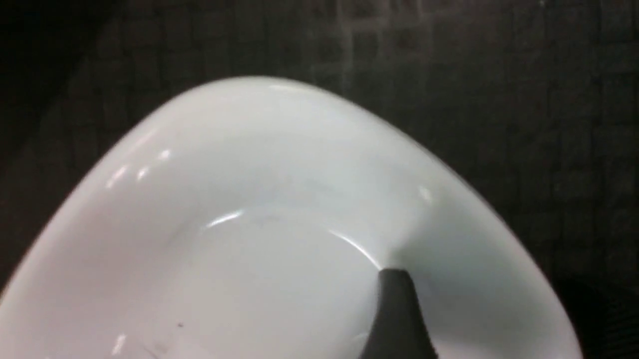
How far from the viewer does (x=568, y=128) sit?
4.31 inches

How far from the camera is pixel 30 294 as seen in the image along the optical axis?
121 mm

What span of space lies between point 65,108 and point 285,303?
0.08 meters

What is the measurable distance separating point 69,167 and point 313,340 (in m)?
0.08

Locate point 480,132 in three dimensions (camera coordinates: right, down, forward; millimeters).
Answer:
(40, -13, 112)

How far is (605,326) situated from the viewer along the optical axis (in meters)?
0.11

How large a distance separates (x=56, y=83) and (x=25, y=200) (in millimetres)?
35

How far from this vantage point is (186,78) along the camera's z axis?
119mm

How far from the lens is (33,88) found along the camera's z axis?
0.12 meters

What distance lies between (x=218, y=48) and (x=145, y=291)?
69mm

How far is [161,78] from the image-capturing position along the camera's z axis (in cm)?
12.0

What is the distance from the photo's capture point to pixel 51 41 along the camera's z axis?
12.2cm

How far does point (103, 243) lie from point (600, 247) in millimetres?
127

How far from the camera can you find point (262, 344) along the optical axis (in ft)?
0.41

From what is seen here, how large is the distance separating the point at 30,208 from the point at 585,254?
0.15m

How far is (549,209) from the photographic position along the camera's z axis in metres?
0.11

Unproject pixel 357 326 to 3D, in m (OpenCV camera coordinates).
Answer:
(0.010, 0.039, 0.123)

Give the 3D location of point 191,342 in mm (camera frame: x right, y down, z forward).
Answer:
(-36, 44, 126)
